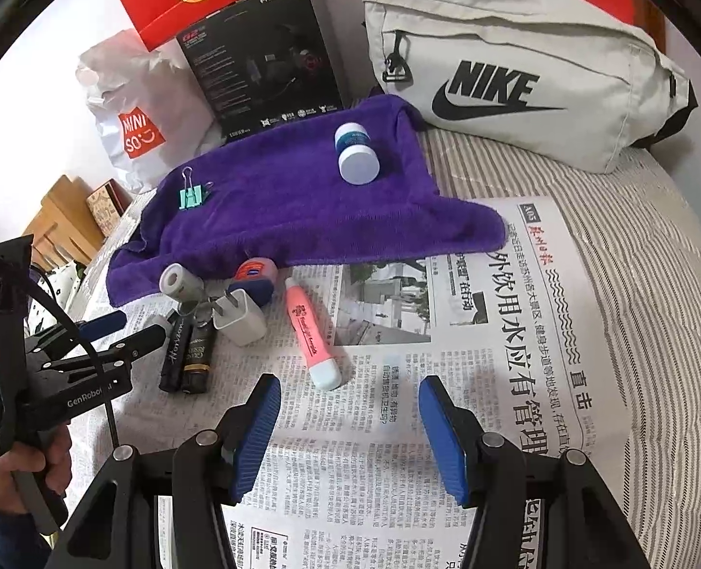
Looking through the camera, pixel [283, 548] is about 110 millimeters away.
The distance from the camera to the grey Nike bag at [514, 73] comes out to 199 millimeters.
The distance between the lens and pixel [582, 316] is 146 millimeters.
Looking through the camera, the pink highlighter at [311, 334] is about 177 millimeters away.
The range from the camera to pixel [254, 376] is 181 millimeters.
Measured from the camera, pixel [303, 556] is 106 millimeters away.
